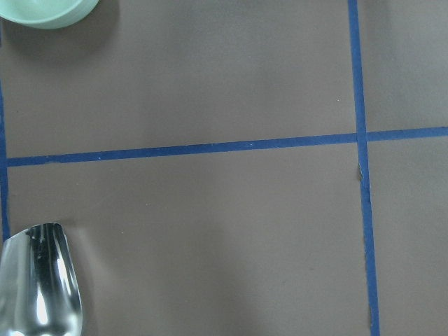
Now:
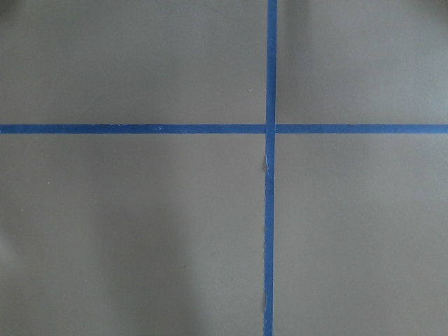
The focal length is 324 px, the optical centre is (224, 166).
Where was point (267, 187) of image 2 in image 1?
[363, 197]
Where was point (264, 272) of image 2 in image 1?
[367, 286]
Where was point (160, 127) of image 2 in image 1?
[251, 144]
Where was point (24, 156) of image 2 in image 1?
[123, 180]
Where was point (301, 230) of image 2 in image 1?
[403, 239]
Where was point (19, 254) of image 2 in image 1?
[120, 277]
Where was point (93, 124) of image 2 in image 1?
[187, 145]
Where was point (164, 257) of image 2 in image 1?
[262, 273]
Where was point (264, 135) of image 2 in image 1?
[355, 144]
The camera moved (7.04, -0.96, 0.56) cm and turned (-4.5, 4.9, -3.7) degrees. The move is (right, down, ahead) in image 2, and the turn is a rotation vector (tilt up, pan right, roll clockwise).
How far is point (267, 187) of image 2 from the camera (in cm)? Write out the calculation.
Match in image 1: (363, 197)
Lens distortion: small
With the camera's turn undone = (363, 197) rotated by (4.5, -4.9, 3.7) degrees = (329, 179)
Parallax in x = 329 − 267 = 62 px
Pixels from centre = 329 − 224 = 105 px
Depth = (focal length × move right − pixels from centre × move ahead) ÷ parallax = (324 × 7.04 − 105 × 0.56) ÷ 62 = (2280.96 − 58.8) ÷ 62 = 2222.16 ÷ 62 = 35.8 cm
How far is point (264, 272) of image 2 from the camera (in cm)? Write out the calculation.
Match in image 1: (367, 286)
Lens distortion: small
With the camera's turn undone = (367, 286) rotated by (4.5, -4.9, 3.7) degrees = (325, 262)
Parallax in x = 325 − 264 = 61 px
Pixels from centre = 325 − 224 = 101 px
Depth = (focal length × move right − pixels from centre × move ahead) ÷ parallax = (324 × 7.04 − 101 × 0.56) ÷ 61 = (2280.96 − 56.56) ÷ 61 = 2224.4 ÷ 61 = 36.5 cm
